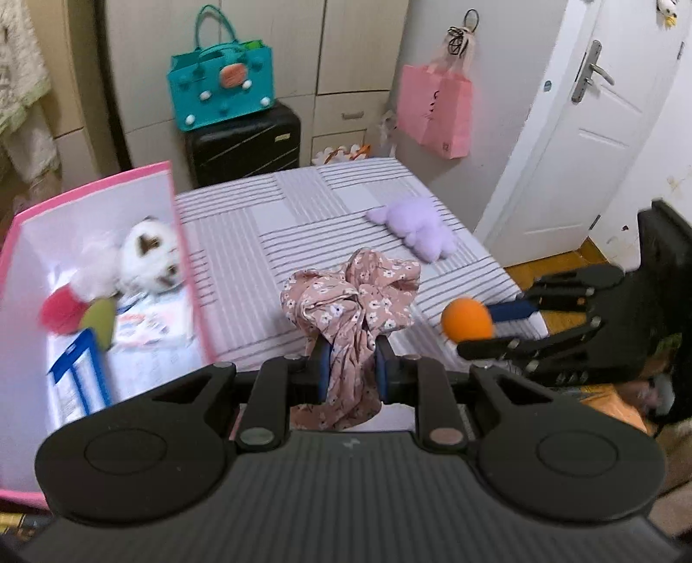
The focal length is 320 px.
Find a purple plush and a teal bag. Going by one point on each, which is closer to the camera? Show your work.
Purple plush: at (414, 219), depth ~ 39.1 cm
Teal bag: at (210, 90), depth ~ 72.1 cm
Depths: 39.1 < 72.1
Closer to the camera: purple plush
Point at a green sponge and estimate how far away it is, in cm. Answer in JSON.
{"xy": [99, 317], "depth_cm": 24.0}
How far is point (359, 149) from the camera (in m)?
1.33
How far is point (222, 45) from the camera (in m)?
0.55
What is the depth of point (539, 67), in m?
0.61
